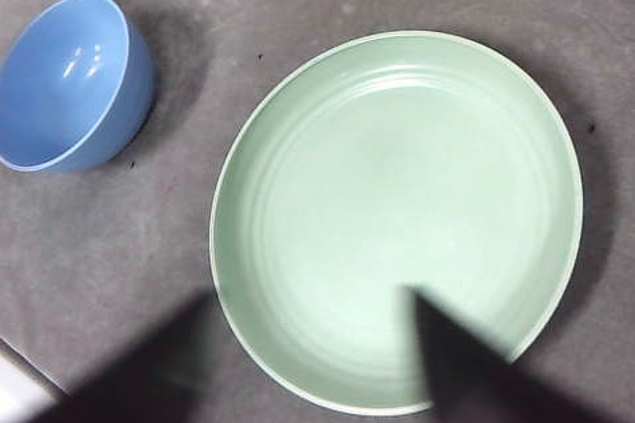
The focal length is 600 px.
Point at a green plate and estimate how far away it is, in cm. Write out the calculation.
Position in the image: (408, 162)
Edges: (226, 312), (563, 125)
Apparent size = √((563 − 226)² + (312 − 125)²) = 385 px
Physical size ≈ 19.5 cm
Distance from the camera = focal length × physical size / apparent size = 600 × 19.5 / 385 = 30.4 cm
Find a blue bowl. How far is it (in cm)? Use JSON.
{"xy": [71, 99], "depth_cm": 48.1}
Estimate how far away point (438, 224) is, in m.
0.312
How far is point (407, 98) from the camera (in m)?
0.343
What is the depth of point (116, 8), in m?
0.413
